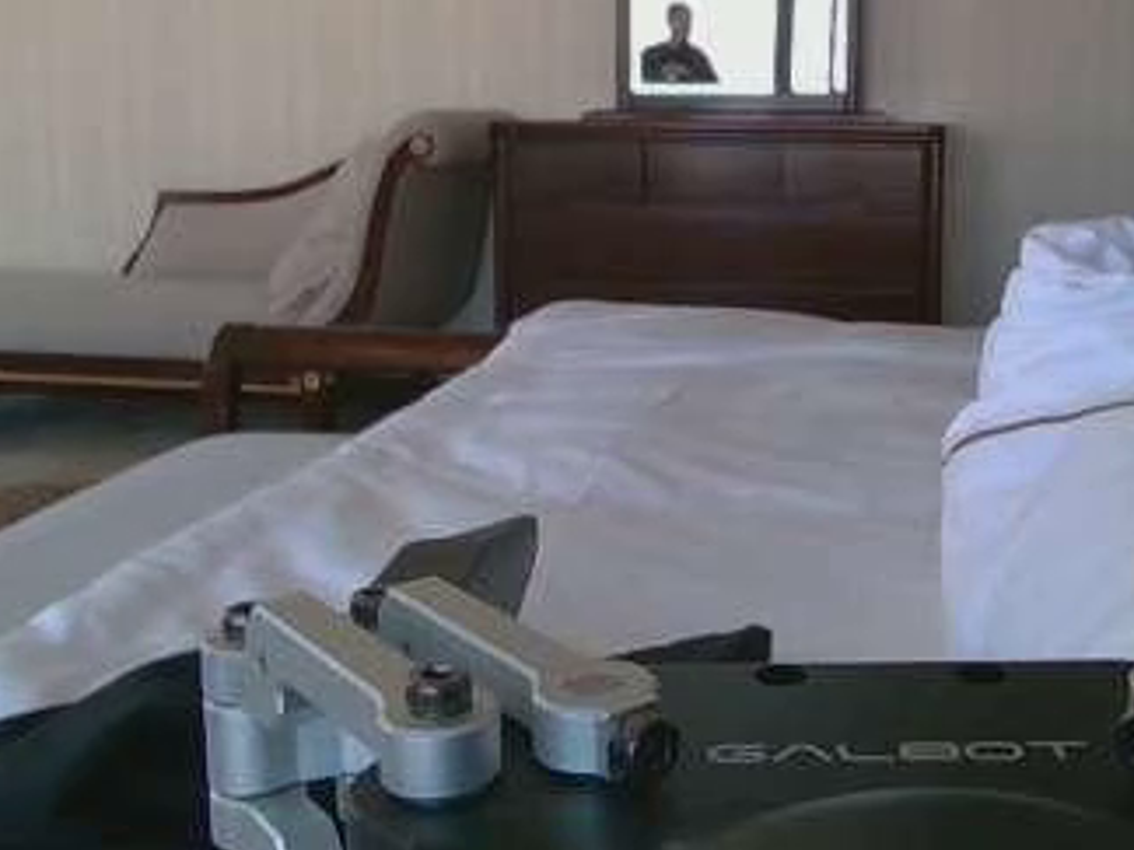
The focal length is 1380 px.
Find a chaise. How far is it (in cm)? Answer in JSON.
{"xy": [365, 243], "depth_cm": 331.3}
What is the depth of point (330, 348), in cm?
205.0
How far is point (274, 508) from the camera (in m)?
1.075
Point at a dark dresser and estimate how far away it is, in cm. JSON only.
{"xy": [747, 211], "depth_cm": 345.2}
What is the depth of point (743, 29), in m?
3.856
